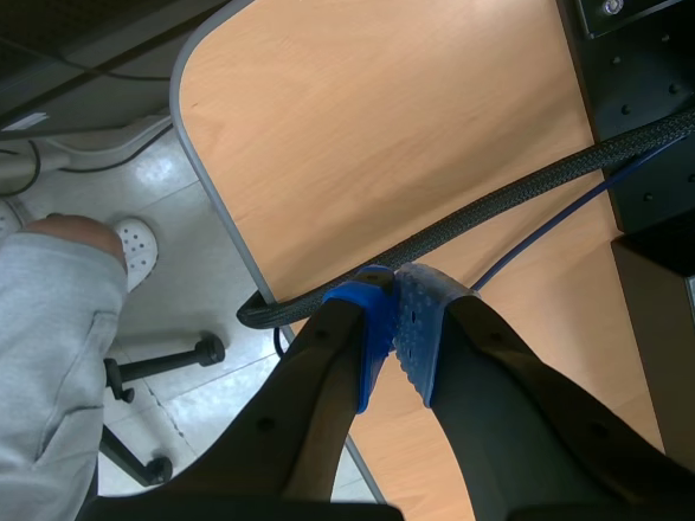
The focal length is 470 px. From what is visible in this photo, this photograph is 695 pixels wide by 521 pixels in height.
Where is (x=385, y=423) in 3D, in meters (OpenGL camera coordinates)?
(0.029, -0.126, -0.356)

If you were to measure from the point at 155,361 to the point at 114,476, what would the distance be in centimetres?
42.3

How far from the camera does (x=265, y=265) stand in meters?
0.318

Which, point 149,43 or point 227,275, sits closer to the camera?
point 149,43

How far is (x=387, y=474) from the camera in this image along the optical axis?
371 millimetres

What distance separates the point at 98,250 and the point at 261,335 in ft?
1.821

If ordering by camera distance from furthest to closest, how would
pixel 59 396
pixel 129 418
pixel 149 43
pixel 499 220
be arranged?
1. pixel 129 418
2. pixel 59 396
3. pixel 149 43
4. pixel 499 220

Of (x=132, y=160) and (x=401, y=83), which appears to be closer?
(x=401, y=83)

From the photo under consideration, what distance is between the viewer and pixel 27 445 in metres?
0.551

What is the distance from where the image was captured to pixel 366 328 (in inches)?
4.15

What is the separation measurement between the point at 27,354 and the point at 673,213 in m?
0.637

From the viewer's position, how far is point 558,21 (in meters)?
0.274

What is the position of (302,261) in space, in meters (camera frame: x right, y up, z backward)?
(-0.030, -0.001, -0.317)

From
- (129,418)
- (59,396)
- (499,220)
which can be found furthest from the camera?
(129,418)

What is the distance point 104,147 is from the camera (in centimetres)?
96.1

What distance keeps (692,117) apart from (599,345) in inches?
6.52

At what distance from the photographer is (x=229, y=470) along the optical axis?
0.198 feet

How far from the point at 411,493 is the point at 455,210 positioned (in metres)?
0.236

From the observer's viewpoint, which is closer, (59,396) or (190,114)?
(190,114)

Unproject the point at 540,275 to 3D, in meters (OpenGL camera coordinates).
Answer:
(0.135, -0.010, -0.323)

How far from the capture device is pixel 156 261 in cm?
96.3

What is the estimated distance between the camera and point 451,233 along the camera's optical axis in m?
0.285

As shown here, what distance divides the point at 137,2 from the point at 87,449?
56.4 centimetres
